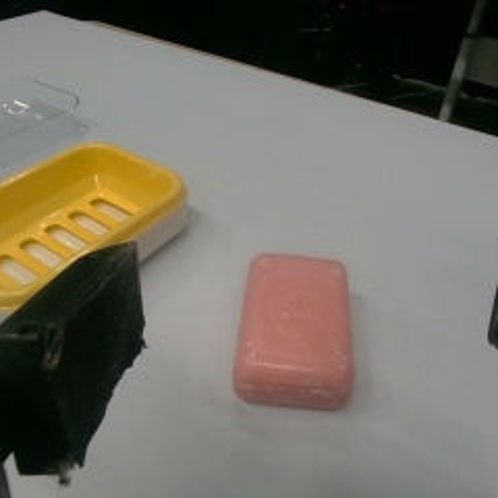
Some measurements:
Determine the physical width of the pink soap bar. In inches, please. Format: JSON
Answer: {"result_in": 2.0}
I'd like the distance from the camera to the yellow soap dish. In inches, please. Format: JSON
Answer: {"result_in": 10.8}
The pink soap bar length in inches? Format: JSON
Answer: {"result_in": 2.9}
